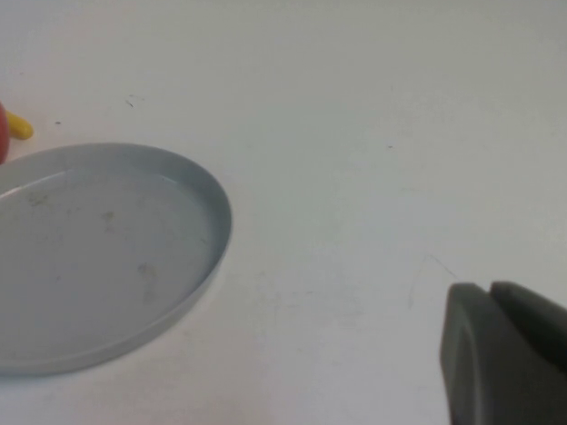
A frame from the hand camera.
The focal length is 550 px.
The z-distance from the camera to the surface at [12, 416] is 25.3 cm.
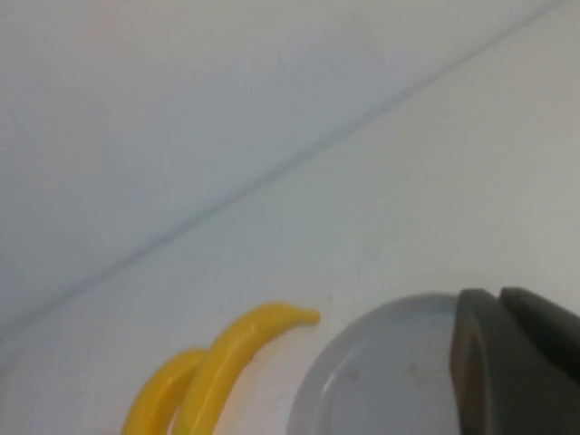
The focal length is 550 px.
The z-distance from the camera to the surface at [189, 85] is 76.4 cm.
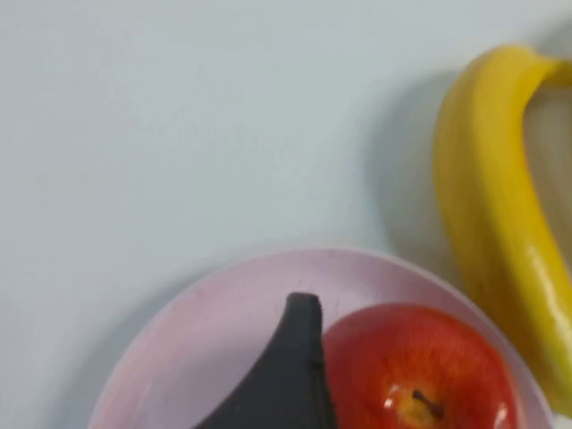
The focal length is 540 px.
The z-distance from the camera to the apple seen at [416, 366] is 16.3 cm.
